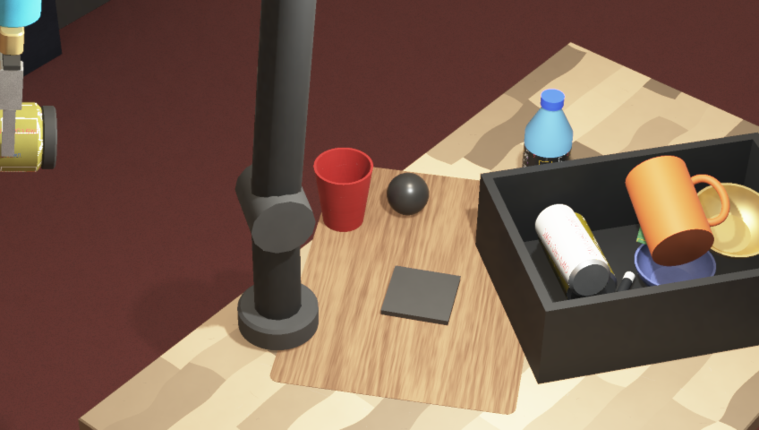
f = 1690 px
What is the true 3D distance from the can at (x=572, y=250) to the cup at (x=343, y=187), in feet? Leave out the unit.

1.1

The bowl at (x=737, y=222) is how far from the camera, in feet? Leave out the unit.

7.0

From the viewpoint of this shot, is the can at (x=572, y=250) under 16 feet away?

yes

